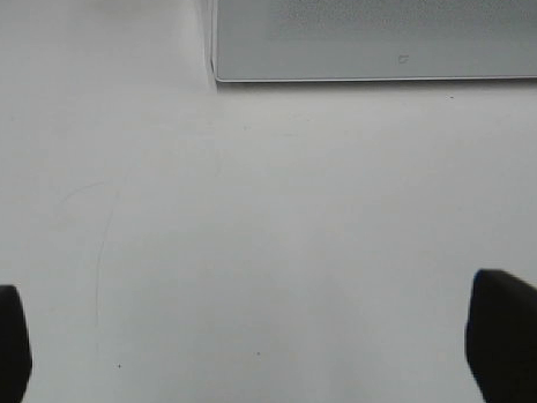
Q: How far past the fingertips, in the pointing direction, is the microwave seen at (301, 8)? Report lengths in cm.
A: 40.0 centimeters
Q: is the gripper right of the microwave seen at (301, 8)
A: no
